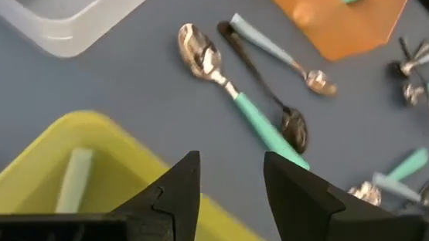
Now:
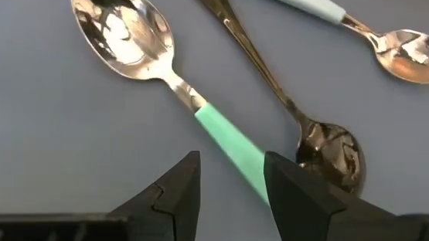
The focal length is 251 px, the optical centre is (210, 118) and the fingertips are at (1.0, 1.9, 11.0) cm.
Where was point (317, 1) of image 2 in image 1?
[281, 53]
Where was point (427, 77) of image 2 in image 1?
[326, 91]
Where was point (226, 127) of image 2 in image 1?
[250, 104]
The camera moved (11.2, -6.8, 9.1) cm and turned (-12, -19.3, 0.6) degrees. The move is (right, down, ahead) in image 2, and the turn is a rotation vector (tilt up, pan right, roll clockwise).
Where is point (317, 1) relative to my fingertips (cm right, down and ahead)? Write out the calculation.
Match in image 1: (281, 53)
Lens distortion: small
Corrected for the turn = (281, 53) rotated by (12, 19.3, -0.6) degrees = (398, -28)
Shift in x = 398 - 317 = 81 px
Pixels from centre = 398 - 210 = 188 px
Depth = (focal length * move right - pixels from centre * move ahead) / shift = (251 * 11.2 - 188 * 9.1) / 81 = (2811.2 - 1710.8) / 81 = 1100.4 / 81 = 13.6 cm
Right of the camera = (x - centre x) * depth / focal length = (317 - 210) * 13.6 / 251 = 5.8 cm
Down from the camera = (y - centre y) * depth / focal length = (1 - 118) * 13.6 / 251 = -6.3 cm
From the fingertips = (right, down, depth) - fingertips = (5.8, -6.3, 13.6) - (1.0, 1.9, 11.0) = (4.8, -8.2, 2.6) cm
Is that point where the fingertips would close? no
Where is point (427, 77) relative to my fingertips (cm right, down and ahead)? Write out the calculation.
Match in image 1: (326, 91)
Lens distortion: small
Corrected for the turn = (326, 91) rotated by (12, 19.3, -0.6) degrees = (464, 18)
Shift in y = 18 - 77 = -59 px
Pixels from centre = 18 - 118 = -100 px
Depth = (focal length * move down - pixels from centre * move ahead) / shift = (251 * (-6.8) - (-100) * 9.1) / (-59) = (-1706.8 - (-910)) / (-59) = -796.8 / (-59) = 13.5 cm
Right of the camera = (x - centre x) * depth / focal length = (427 - 210) * 13.5 / 251 = 11.7 cm
Down from the camera = (y - centre y) * depth / focal length = (77 - 118) * 13.5 / 251 = -2.2 cm
From the fingertips = (right, down, depth) - fingertips = (11.7, -2.2, 13.5) - (1.0, 1.9, 11.0) = (10.7, -4.1, 2.5) cm
Is that point where the fingertips would close? no
